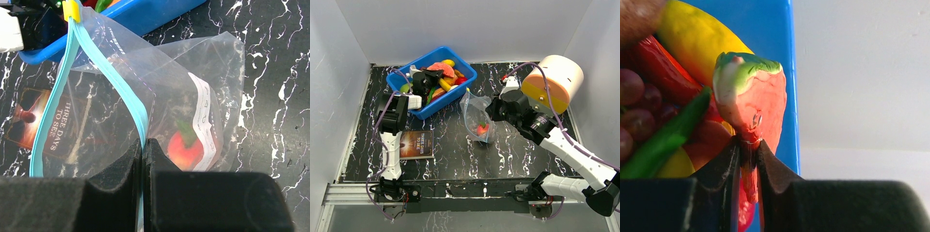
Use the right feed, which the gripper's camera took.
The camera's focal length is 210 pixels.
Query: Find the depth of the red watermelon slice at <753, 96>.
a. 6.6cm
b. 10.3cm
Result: b. 10.3cm
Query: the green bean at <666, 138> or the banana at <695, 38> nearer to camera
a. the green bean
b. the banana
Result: a. the green bean
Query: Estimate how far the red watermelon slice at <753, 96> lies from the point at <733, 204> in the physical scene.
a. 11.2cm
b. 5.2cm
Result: b. 5.2cm
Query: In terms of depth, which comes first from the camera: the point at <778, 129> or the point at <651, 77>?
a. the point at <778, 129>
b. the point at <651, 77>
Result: b. the point at <651, 77>
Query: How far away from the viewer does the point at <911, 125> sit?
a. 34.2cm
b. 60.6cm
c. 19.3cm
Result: b. 60.6cm
